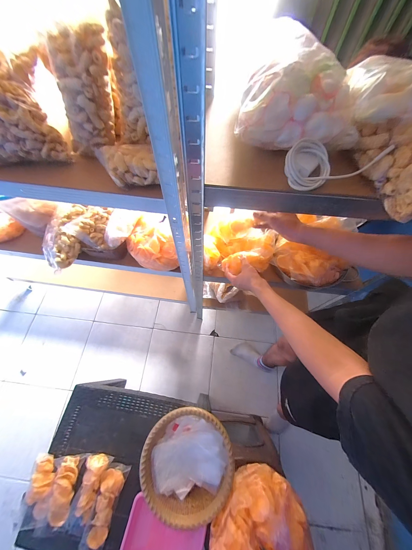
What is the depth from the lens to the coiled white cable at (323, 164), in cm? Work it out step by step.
Edges: (288, 151), (385, 156)
Physical size parallel to the image plane ≈ 16.9 cm
Size in pixels = √((385 - 288)² + (156 - 151)²) = 97 px
Focal length ≈ 200 px
Distance = focal length × physical size / size in pixels = 200 × 16.9 / 97 = 34.8 cm
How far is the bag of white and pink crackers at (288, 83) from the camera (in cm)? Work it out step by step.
Edges: (286, 16), (286, 150)
Physical size parallel to the image plane ≈ 24.0 cm
Size in pixels = 150 - 16 = 134 px
Distance = focal length × physical size / size in pixels = 200 × 24.0 / 134 = 35.8 cm
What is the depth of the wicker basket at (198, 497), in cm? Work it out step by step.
Edges: (186, 406), (186, 529)
Physical size parallel to the image plane ≈ 39.0 cm
Size in pixels = 529 - 406 = 123 px
Distance = focal length × physical size / size in pixels = 200 × 39.0 / 123 = 63.4 cm
